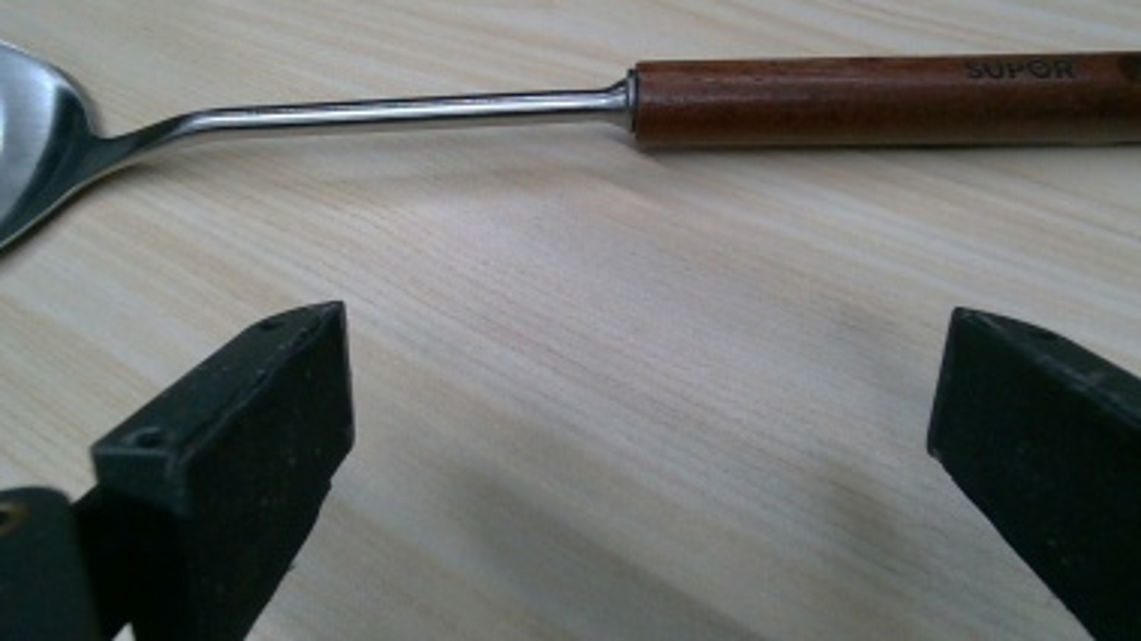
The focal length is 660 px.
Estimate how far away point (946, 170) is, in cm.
14.2
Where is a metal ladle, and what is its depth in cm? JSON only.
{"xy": [22, 151], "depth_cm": 15.9}
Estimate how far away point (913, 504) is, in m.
0.107
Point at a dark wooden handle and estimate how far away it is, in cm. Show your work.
Pixel: (1136, 94)
Edges: (923, 59), (925, 144)
Size in pixels = √((925 − 923)² + (144 − 59)²) = 85 px
True size ≈ 1.8 cm
Distance from the camera = focal length × true size / size in pixels = 660 × 1.8 / 85 = 14.0 cm
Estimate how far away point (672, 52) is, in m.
0.168
